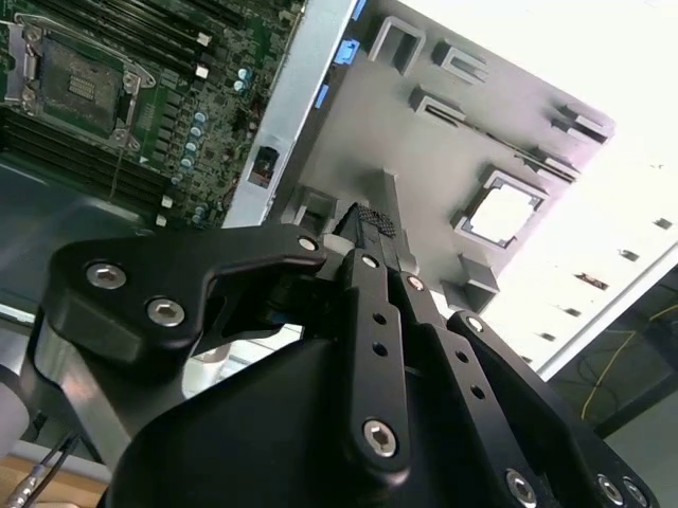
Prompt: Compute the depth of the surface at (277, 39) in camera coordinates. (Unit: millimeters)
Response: 301mm

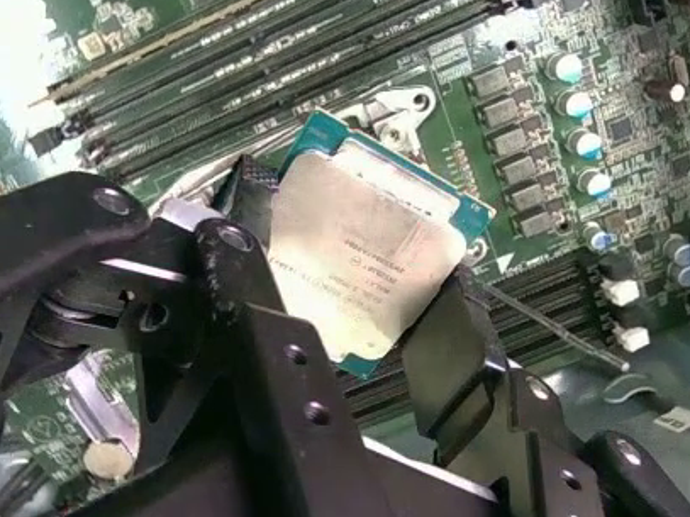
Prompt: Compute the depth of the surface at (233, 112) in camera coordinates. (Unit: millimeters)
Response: 215mm

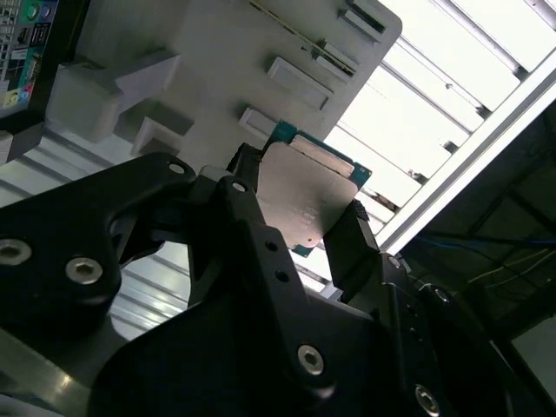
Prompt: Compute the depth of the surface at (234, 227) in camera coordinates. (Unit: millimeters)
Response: 92mm

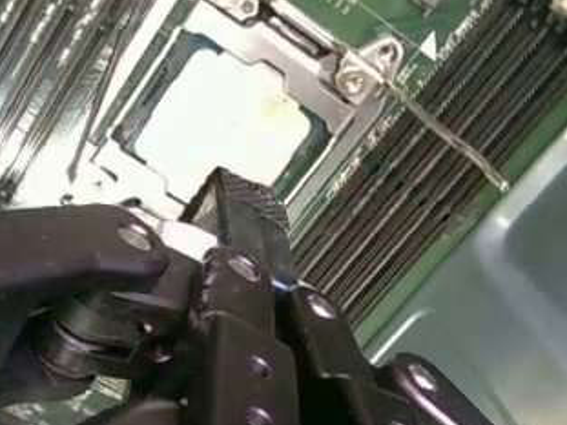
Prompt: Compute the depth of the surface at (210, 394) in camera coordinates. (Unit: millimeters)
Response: 85mm

